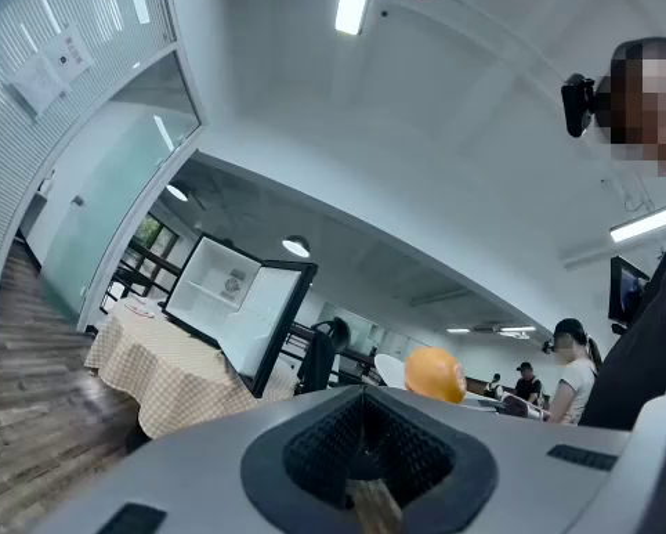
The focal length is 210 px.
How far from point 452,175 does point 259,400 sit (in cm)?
305.6

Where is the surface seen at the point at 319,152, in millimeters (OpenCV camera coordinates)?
(-169, -1304, 2252)

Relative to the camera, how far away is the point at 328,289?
497.1cm

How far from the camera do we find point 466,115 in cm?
183.6

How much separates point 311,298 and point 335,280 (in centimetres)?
69.8

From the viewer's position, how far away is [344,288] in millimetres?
4956

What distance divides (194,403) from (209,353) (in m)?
0.284

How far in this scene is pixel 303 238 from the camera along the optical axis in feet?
11.807

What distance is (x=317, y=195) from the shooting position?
6.713ft

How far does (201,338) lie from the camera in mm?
917

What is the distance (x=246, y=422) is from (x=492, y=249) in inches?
115.04

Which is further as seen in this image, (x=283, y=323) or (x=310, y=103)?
(x=310, y=103)

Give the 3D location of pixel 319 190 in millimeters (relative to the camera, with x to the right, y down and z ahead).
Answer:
(-142, -783, 2082)

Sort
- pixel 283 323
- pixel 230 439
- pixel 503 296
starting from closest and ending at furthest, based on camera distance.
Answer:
pixel 230 439, pixel 283 323, pixel 503 296

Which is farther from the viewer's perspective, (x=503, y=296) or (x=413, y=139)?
(x=413, y=139)

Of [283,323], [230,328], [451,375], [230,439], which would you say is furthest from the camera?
[230,328]

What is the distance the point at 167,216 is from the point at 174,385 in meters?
6.086

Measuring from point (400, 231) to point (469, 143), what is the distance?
1.533m

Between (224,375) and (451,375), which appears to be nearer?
(451,375)

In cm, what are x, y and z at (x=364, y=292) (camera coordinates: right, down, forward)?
(74.5, 61.7, 494.2)

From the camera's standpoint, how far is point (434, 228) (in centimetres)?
212.6

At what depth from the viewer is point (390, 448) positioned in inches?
2.82

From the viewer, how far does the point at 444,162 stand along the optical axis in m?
2.401
